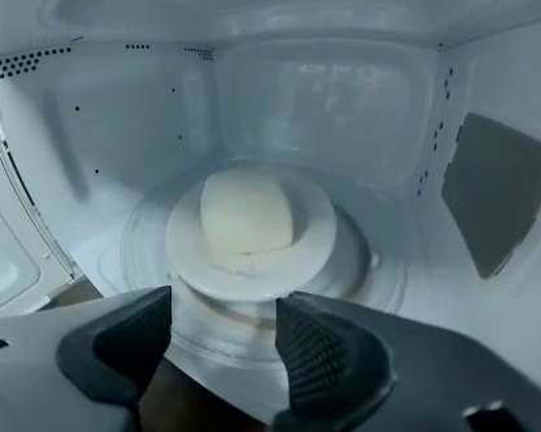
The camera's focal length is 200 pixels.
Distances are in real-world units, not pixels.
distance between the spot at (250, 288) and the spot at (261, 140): 230 mm
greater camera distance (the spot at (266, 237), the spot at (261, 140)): the spot at (261, 140)
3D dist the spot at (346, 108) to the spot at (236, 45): 165 mm
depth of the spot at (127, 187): 179 mm
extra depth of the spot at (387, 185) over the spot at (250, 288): 127 mm
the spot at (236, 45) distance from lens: 207 mm
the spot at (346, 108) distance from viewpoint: 221 mm
